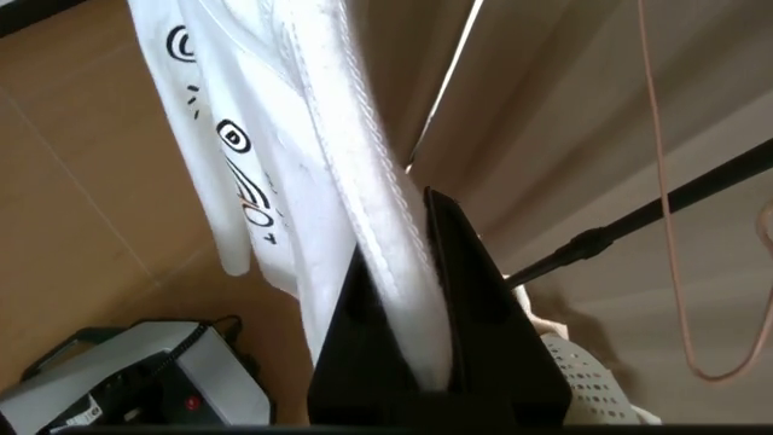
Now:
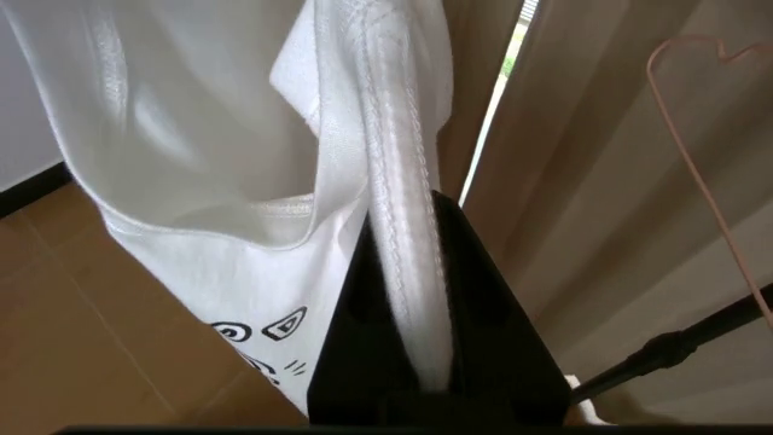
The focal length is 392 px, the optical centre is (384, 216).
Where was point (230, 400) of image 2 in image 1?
[200, 264]
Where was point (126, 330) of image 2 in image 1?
[97, 190]
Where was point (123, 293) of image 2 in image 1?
[92, 153]
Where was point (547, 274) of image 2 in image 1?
[511, 178]
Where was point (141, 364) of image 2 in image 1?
[114, 223]
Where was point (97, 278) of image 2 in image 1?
[63, 136]
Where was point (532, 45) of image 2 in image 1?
out of view
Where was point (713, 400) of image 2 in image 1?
[628, 301]
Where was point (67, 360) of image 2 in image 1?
[39, 213]
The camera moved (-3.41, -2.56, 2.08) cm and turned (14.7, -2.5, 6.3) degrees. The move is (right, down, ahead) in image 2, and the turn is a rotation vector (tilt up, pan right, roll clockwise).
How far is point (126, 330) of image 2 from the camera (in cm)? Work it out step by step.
Match in image 1: (97, 190)
Lens distortion: small
Without the rotation = (97, 190) rotated by (-14.7, 2.5, -6.3) degrees = (120, 322)
Shift in y = 322 − 330 = -8 px, too small to triangulate
Depth by eye ≈ 123.4 cm
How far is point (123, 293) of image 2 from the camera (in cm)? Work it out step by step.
Match in image 1: (92, 153)
Lens distortion: small
Without the rotation = (92, 153) rotated by (-14.7, 2.5, -6.3) degrees = (118, 285)
Shift in y = 285 − 293 = -8 px, too small to triangulate
Depth by eye ≈ 131.0 cm
